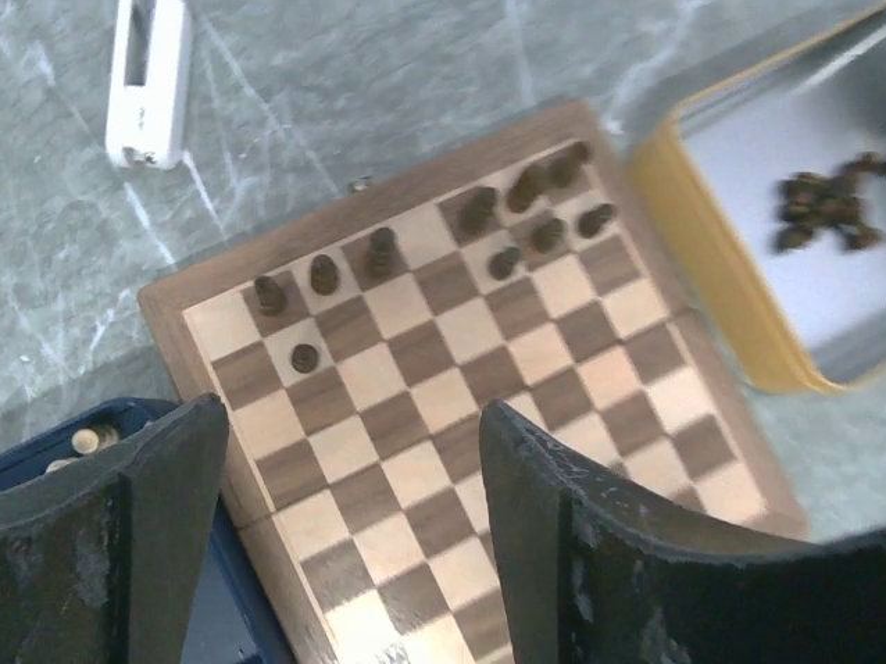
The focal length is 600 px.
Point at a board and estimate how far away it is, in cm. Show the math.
Location: (575, 338)
Edge pixels: (233, 515), (696, 312)
Size in the image = sqrt((696 - 233)^2 + (515 - 312)^2) = 506 px
Actual size ≈ 28.6 cm
Distance = focal length * actual size / size in the image = 600 * 28.6 / 506 = 33.9 cm
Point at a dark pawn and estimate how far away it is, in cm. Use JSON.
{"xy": [268, 292], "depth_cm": 30.1}
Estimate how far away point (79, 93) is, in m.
0.371
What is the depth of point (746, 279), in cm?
32.7
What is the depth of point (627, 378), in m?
0.341
